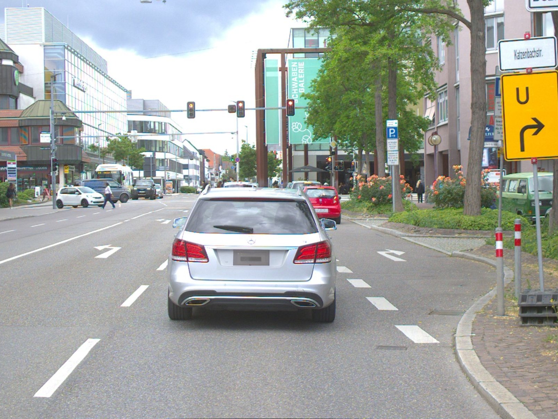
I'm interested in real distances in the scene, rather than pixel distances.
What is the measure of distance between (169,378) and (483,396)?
2.48 metres

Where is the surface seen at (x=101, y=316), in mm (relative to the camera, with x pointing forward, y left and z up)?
(13658, 2032, -1221)

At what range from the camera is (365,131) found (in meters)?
60.1

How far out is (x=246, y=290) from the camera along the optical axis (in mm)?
11893

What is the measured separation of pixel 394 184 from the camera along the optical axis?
5360 centimetres

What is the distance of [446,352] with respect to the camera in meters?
11.3

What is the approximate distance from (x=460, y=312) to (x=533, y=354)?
408cm

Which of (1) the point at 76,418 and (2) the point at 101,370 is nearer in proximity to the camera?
(1) the point at 76,418

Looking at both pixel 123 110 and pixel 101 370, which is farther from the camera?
pixel 123 110

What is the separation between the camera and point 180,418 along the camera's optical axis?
26.1ft

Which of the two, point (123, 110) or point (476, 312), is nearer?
point (476, 312)

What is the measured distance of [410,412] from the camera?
830 centimetres

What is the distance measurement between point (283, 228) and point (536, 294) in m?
4.81

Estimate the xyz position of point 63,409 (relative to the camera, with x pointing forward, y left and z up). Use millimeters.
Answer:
(8073, 1460, -1345)

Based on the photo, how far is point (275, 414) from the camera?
8090 mm

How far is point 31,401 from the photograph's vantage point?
331 inches

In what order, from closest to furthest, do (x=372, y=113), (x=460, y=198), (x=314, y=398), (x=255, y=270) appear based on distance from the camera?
(x=314, y=398) < (x=255, y=270) < (x=460, y=198) < (x=372, y=113)

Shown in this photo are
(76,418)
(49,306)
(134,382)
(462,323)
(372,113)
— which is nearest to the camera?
(76,418)

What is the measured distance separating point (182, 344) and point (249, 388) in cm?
260

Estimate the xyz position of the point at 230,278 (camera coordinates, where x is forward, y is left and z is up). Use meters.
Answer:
(12.00, 0.48, -0.68)

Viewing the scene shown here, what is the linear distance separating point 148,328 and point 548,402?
543 cm

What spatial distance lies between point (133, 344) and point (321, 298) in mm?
1944

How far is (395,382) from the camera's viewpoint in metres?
9.55
